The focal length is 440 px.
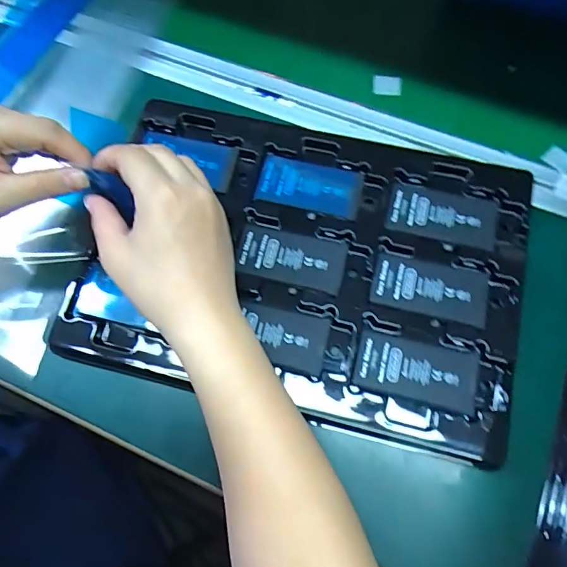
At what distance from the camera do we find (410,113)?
0.423 meters

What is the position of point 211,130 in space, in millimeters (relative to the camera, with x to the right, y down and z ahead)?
(-64, -135, 386)

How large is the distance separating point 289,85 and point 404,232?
0.181 m

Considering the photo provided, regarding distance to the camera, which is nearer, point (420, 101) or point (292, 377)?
point (292, 377)

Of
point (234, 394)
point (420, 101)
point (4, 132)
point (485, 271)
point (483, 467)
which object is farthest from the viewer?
point (420, 101)

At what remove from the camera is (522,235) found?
33.9 cm

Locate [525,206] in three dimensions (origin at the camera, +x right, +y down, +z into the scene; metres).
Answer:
(0.190, -0.061, 0.344)

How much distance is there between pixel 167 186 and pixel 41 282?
19.0 cm

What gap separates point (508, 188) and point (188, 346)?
279mm

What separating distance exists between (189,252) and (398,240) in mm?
173

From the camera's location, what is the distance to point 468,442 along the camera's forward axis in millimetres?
300

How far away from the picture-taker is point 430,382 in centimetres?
31.1

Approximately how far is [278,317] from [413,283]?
0.347ft

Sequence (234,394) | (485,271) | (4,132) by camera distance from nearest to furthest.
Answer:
(234,394)
(4,132)
(485,271)

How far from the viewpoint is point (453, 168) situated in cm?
35.6

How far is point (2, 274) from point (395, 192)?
0.334 metres

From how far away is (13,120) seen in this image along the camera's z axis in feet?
0.896

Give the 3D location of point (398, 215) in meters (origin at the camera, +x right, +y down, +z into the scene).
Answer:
(0.092, -0.054, 0.351)

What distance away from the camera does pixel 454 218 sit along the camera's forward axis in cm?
34.6

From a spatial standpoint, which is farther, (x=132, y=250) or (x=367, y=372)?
(x=367, y=372)

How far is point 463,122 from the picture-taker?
44.4 cm

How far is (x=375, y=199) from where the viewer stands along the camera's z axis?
0.356m

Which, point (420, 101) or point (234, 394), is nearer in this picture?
point (234, 394)
